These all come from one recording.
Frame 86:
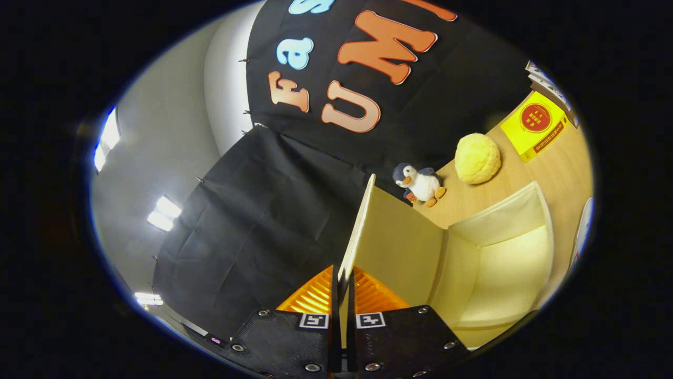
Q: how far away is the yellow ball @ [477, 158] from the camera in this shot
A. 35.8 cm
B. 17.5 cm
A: A.
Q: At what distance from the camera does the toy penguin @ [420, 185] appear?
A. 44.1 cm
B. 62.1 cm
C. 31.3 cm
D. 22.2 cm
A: B.
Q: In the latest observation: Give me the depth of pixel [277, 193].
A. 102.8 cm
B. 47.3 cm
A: A.
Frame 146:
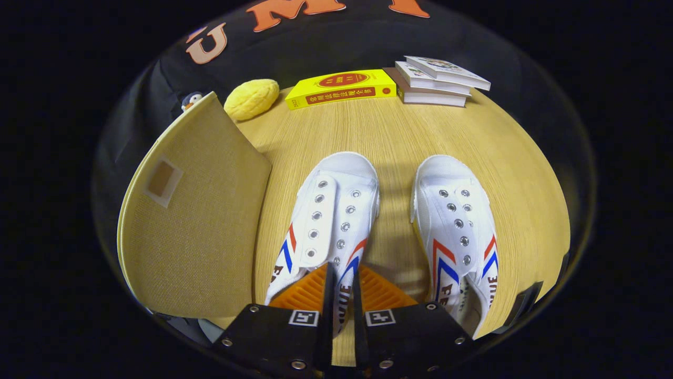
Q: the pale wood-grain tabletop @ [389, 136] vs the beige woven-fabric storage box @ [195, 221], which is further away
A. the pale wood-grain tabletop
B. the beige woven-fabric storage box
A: A.
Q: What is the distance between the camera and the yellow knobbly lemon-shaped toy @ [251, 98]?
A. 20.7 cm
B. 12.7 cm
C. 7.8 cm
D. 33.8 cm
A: D.
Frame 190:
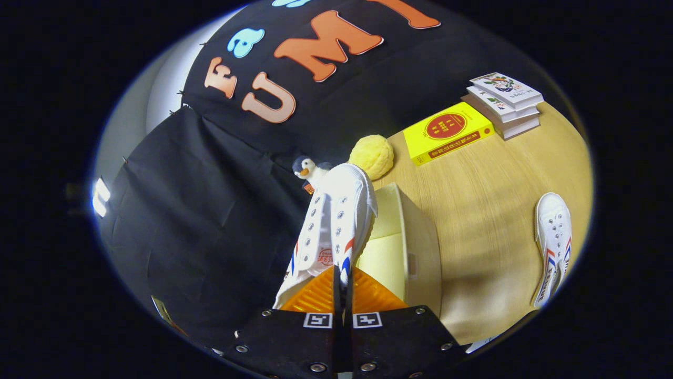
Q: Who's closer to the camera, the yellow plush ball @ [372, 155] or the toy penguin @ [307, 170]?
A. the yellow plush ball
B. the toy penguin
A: A.
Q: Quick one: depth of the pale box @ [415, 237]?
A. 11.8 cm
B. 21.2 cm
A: B.
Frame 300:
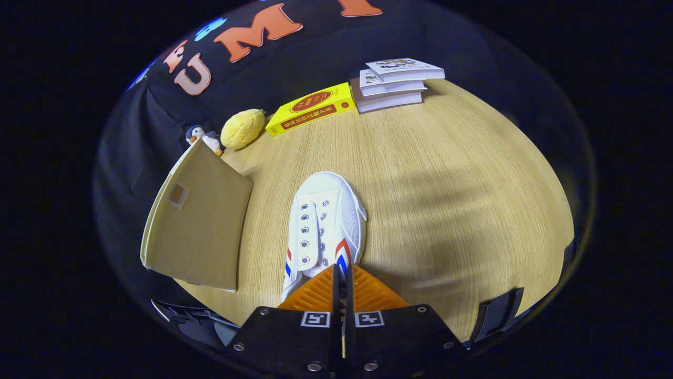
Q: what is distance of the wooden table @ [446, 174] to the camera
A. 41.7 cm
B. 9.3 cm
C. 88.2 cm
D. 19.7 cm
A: D.
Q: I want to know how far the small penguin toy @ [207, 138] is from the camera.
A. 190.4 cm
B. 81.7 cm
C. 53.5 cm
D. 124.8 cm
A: C.
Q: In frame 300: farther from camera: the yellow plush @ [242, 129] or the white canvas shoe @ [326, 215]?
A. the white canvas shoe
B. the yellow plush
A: B.
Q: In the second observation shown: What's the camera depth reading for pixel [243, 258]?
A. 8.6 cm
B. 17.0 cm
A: B.
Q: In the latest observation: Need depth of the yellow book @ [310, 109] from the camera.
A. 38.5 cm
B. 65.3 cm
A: A.
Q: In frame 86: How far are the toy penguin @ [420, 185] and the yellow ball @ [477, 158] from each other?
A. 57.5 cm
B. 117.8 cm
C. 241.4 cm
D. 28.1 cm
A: D.
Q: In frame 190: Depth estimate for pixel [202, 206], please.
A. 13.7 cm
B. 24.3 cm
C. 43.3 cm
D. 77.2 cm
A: D.
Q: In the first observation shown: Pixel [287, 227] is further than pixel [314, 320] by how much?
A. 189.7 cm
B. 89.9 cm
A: B.
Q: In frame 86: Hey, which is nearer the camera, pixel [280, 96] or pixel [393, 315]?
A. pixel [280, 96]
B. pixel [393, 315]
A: B.
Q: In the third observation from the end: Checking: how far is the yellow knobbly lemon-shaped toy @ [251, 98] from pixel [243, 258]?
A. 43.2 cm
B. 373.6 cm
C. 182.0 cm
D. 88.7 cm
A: A.
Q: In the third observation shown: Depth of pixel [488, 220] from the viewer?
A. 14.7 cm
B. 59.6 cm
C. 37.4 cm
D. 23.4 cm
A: D.
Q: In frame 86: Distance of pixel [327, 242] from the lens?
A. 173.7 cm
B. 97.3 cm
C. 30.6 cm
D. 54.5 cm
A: B.
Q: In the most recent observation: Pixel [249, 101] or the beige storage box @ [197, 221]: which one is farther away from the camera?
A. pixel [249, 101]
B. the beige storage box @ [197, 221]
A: A.
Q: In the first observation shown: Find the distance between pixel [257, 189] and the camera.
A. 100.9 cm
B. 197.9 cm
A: A.
